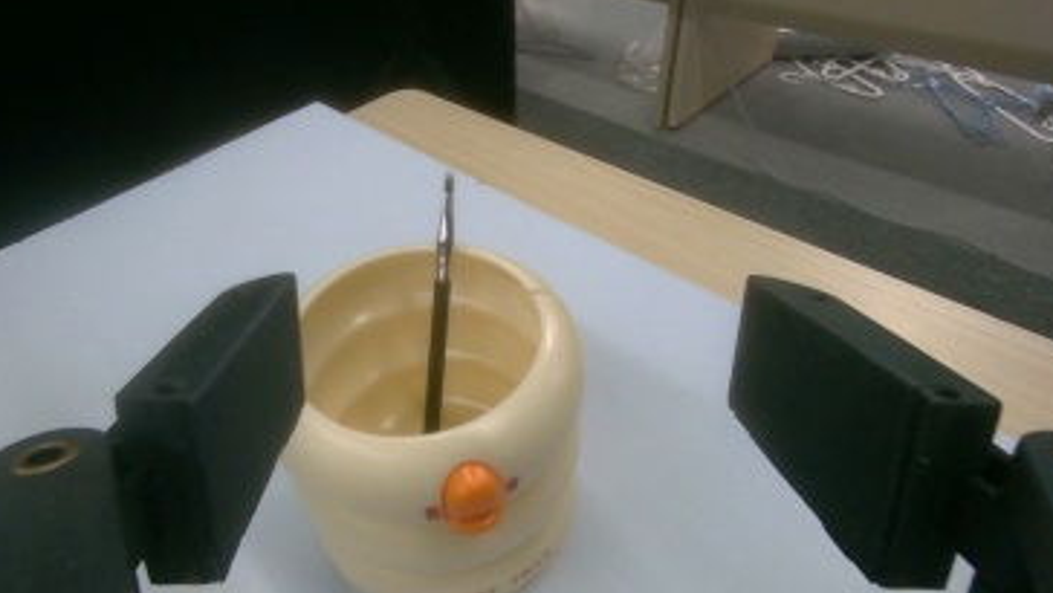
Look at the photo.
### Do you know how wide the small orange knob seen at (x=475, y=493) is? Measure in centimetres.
1.6 cm

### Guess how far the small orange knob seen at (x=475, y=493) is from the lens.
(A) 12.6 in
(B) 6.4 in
B

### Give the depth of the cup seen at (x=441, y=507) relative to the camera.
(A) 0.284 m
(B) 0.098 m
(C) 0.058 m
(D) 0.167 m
D

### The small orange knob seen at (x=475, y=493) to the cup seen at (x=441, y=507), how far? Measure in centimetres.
1.1 cm

